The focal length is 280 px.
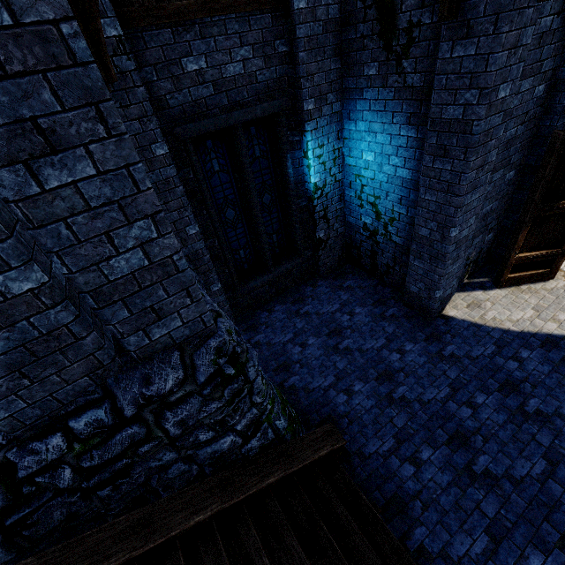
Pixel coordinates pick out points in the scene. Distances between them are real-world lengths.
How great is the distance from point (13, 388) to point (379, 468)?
4801mm

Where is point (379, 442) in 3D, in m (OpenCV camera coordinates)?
(1.64, 2.71, 4.78)

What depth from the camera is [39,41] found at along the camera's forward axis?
1.48m

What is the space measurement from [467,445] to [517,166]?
220 inches

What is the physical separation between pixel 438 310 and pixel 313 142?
4670 millimetres

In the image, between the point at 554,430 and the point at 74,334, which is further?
the point at 554,430

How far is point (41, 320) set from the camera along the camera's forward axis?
210cm

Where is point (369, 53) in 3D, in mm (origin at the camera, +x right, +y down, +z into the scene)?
(1587, -4181, 5156)

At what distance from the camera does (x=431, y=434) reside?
475 centimetres

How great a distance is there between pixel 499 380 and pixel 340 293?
150 inches

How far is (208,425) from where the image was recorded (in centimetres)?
326

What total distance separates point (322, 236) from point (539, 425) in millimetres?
5601

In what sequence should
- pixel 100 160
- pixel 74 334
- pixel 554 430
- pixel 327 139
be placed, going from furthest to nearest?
pixel 327 139 → pixel 554 430 → pixel 74 334 → pixel 100 160

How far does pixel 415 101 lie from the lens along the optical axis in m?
4.87

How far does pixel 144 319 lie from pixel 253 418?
6.63 feet

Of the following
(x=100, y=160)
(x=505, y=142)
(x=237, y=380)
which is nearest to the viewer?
(x=100, y=160)

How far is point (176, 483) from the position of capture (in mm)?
3342

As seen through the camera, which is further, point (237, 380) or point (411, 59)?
point (411, 59)

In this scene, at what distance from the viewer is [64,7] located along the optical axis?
1474 millimetres

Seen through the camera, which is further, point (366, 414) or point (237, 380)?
point (366, 414)

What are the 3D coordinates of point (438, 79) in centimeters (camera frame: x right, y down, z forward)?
(230, -299, 416)

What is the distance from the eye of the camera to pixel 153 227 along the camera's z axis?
2225mm

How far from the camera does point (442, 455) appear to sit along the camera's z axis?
4.49m
